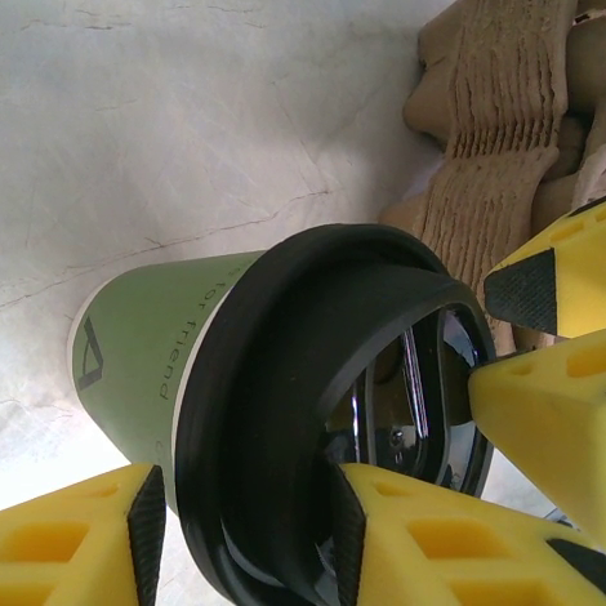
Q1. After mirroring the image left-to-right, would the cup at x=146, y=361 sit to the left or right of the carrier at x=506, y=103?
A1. Right.

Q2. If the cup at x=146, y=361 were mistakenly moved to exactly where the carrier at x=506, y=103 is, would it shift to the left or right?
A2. Right.

